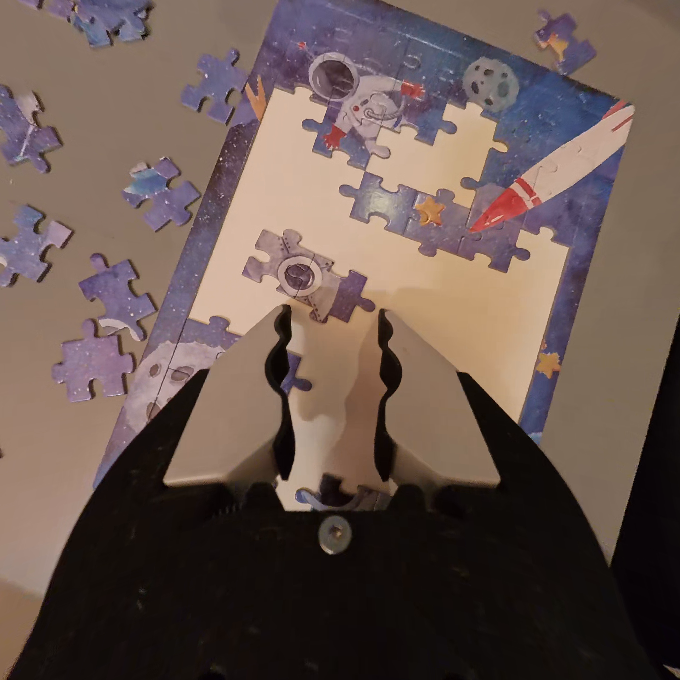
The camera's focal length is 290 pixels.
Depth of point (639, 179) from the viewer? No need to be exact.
Looks like 17 cm.

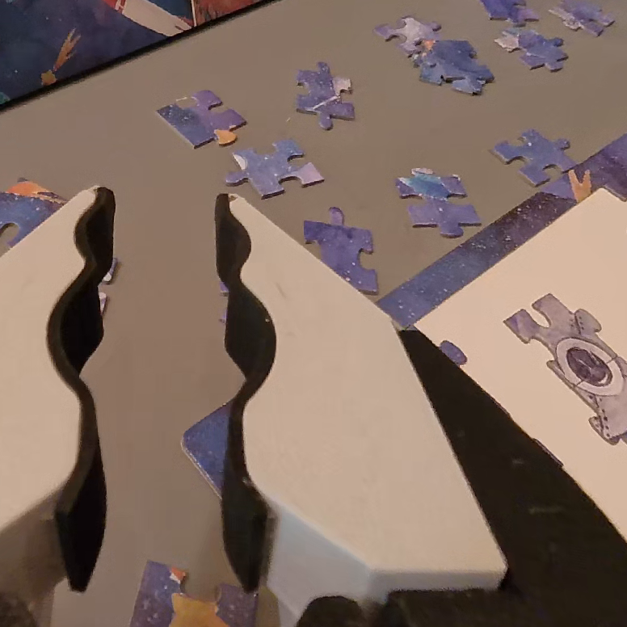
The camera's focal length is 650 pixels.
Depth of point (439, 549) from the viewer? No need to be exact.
Looks like 7 cm.

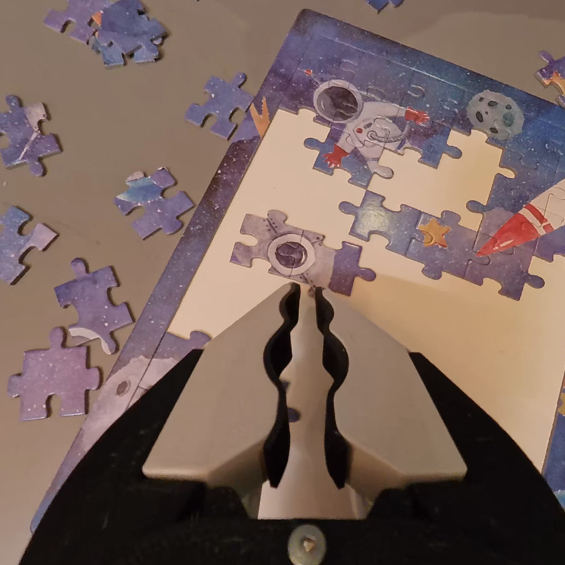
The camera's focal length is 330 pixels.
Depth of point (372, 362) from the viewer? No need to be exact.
Looks like 9 cm.

